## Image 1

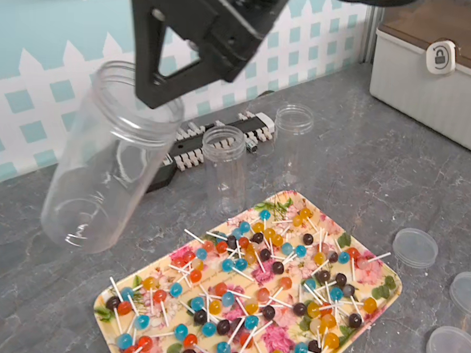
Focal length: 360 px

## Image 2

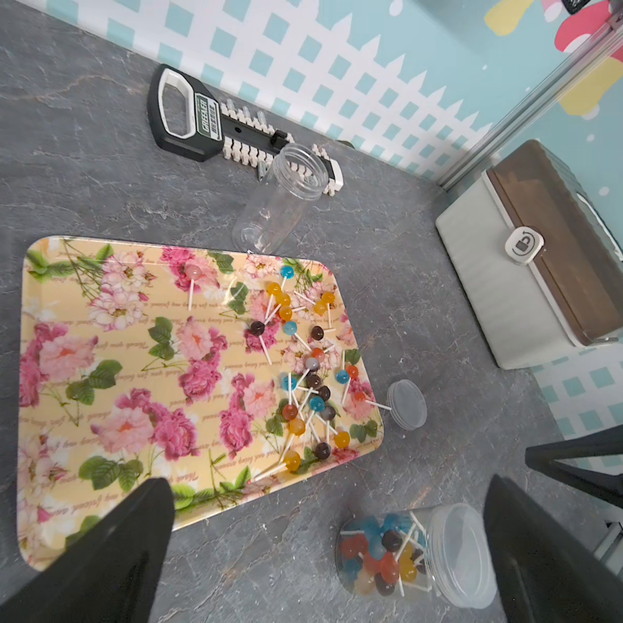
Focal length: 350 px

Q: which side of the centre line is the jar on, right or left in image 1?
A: Left.
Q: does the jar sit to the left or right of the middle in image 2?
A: Right.
